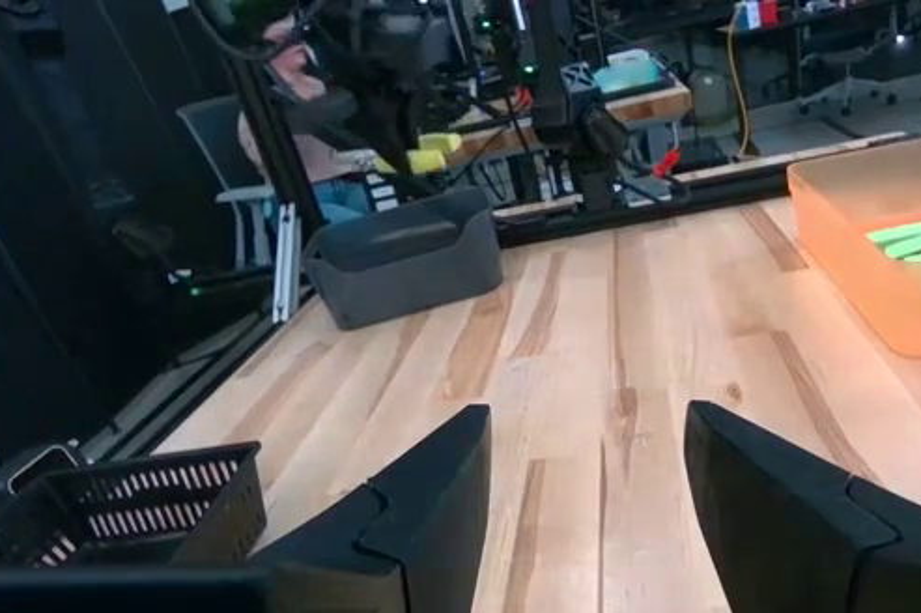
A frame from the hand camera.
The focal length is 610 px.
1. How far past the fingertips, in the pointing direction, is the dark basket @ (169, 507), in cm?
21.1 centimetres
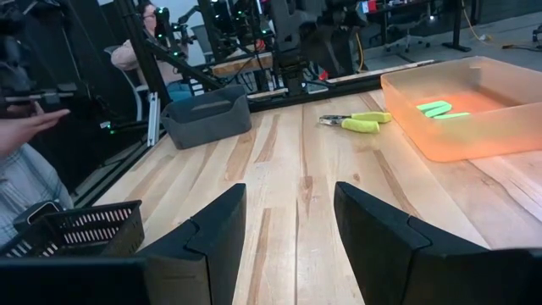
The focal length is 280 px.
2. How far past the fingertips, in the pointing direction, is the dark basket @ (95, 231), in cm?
21.2 centimetres
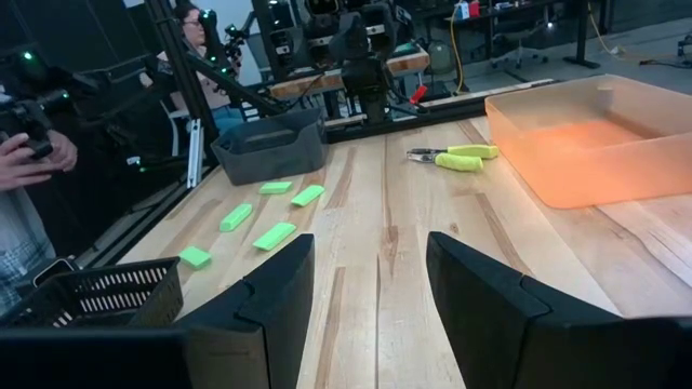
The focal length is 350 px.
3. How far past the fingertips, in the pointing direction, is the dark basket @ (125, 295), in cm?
21.1 centimetres
